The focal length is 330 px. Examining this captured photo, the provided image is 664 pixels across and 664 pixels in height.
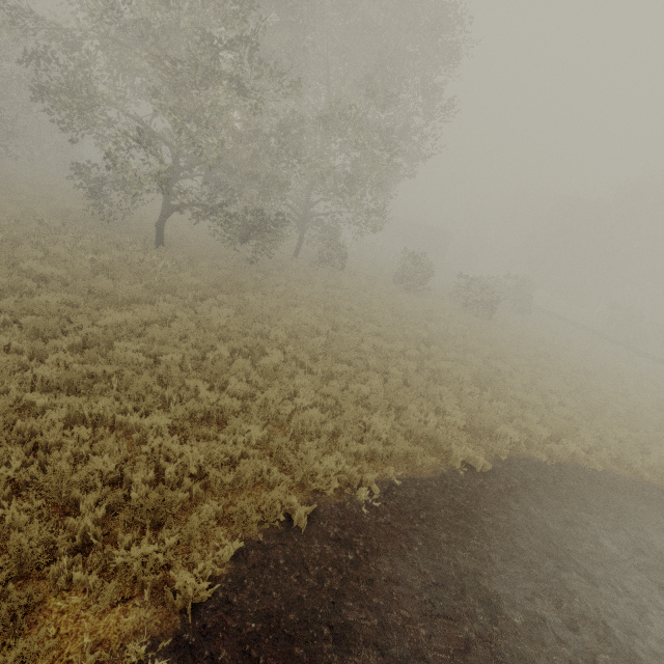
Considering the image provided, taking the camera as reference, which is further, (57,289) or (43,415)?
(57,289)

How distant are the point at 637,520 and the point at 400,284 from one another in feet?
67.6

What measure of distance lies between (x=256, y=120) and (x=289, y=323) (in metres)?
11.1

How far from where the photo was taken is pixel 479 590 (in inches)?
209

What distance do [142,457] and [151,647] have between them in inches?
102

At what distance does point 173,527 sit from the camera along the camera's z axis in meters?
4.44

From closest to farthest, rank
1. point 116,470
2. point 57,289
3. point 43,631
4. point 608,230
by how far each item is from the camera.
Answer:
point 43,631, point 116,470, point 57,289, point 608,230

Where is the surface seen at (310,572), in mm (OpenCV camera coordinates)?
(-311, 3510, 4852)

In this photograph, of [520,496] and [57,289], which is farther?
[57,289]

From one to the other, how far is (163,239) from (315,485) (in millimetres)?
16073

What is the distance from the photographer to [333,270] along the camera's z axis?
23906mm

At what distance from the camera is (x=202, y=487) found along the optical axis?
5.62 metres

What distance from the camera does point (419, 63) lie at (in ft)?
60.6

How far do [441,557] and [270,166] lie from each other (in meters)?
17.2

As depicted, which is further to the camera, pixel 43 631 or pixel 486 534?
pixel 486 534

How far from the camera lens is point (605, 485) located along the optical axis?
29.7ft

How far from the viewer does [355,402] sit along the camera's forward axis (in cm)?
866

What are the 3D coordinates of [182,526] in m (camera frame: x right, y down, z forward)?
(-2.07, 2.69, 4.59)

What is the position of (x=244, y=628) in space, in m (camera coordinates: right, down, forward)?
(-1.07, 3.60, 4.04)

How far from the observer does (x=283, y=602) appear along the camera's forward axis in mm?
4406

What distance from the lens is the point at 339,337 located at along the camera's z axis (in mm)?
12695

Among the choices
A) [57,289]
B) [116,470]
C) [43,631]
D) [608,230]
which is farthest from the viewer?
[608,230]

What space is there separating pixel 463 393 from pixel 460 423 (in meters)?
2.92
